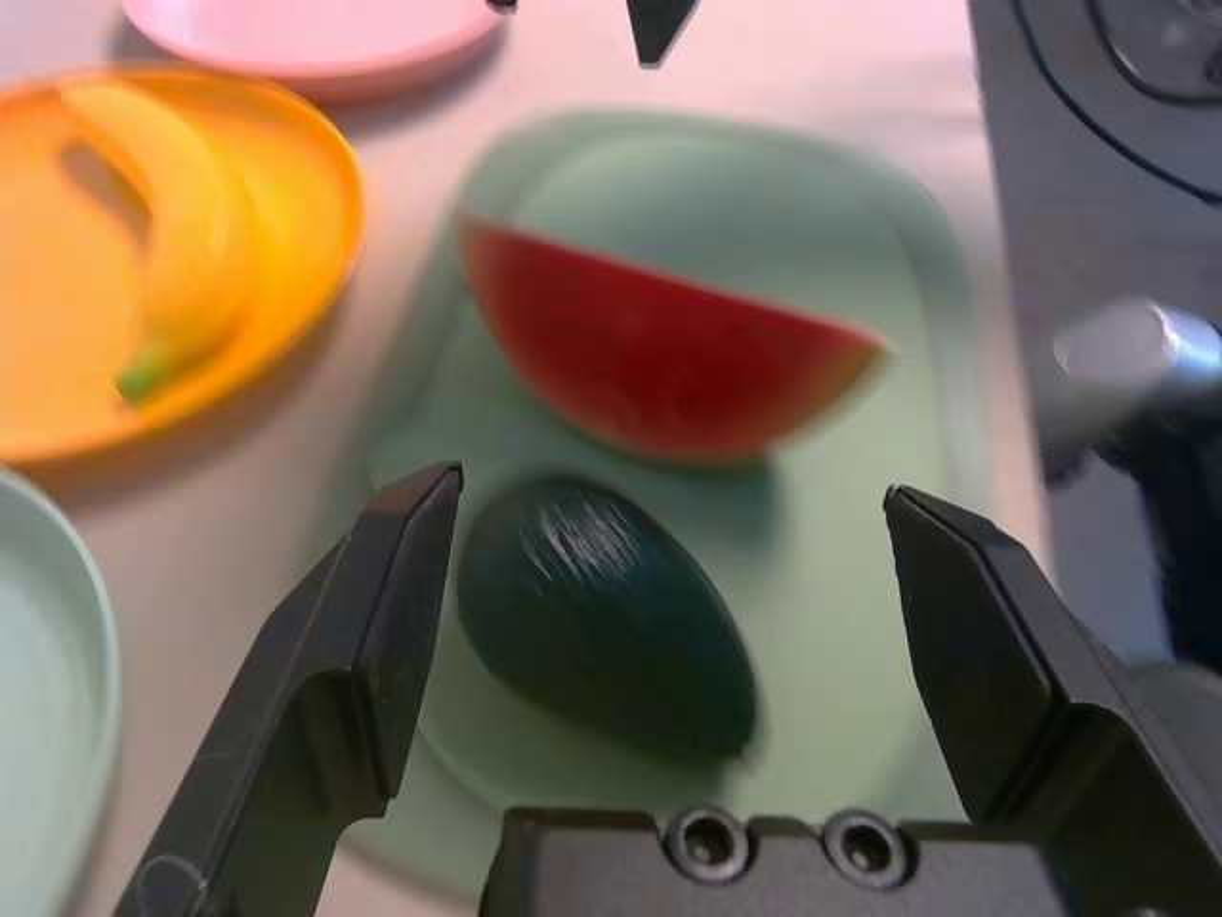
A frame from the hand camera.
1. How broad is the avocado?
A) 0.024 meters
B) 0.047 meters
B
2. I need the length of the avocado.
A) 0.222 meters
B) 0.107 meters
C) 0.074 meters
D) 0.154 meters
C
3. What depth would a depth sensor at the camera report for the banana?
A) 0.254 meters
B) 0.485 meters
A
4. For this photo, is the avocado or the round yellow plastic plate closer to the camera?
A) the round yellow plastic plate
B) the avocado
B
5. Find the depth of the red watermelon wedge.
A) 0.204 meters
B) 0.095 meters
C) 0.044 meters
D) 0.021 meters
A
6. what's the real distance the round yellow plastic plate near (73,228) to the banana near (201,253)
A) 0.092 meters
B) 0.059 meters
A
